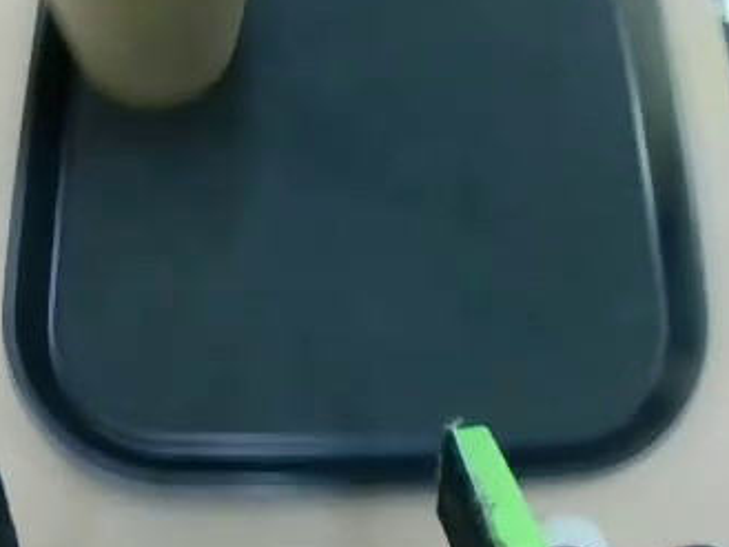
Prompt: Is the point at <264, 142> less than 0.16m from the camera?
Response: nope

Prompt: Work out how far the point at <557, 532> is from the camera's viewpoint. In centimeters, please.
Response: approx. 11.5cm

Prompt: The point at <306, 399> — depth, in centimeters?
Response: approx. 28.0cm

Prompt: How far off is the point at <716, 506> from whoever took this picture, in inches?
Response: approx. 11.9in

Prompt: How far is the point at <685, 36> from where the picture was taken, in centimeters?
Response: approx. 34.7cm

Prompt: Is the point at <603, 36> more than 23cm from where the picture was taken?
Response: yep

